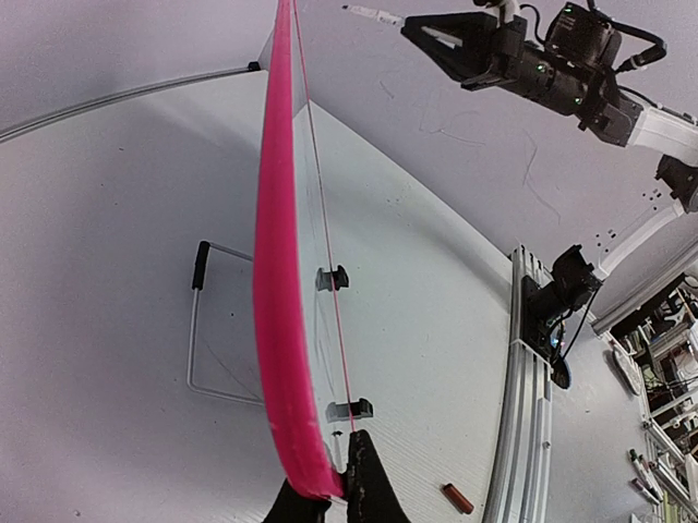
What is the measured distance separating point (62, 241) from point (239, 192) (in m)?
0.233

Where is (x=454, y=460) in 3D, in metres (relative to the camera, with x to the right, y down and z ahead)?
(0.126, 0.227, 0.354)

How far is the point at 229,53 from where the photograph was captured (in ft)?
2.267

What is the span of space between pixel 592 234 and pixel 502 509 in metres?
0.617

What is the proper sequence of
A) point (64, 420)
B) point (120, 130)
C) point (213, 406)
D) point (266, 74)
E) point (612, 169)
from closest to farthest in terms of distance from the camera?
point (64, 420) < point (213, 406) < point (120, 130) < point (612, 169) < point (266, 74)

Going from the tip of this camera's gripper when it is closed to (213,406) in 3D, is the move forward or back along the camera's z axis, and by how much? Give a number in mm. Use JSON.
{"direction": "forward", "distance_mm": 184}

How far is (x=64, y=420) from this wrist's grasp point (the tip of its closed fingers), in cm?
24.3

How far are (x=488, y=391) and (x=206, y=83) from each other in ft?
2.281

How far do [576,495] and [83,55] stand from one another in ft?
3.103

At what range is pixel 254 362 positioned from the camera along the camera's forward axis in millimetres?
324

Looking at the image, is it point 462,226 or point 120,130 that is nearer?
point 120,130

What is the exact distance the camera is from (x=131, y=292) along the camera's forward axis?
30.2 cm

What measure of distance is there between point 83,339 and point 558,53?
0.513m

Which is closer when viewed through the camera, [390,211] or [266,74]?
[390,211]

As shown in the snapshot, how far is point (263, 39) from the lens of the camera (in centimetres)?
76.1

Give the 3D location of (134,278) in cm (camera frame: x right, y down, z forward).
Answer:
(-19.3, 2.2, 31.3)

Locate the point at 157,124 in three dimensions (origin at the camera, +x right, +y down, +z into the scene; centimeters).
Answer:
(-26.4, -18.9, 47.2)

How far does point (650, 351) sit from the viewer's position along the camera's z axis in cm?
121.8

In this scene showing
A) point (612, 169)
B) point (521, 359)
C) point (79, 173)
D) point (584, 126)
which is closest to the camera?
point (584, 126)

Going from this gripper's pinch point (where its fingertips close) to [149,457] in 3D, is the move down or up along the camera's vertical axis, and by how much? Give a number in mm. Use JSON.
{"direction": "down", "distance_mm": 99}

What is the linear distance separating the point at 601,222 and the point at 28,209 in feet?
3.154

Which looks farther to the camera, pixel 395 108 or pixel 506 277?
pixel 395 108

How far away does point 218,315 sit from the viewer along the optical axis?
33.6 centimetres

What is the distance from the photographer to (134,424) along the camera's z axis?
0.767ft

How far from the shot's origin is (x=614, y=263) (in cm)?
48.9

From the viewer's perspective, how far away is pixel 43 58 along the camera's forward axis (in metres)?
0.320

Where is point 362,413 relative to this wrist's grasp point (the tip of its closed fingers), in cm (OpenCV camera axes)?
(2.1, 9.4, 22.7)
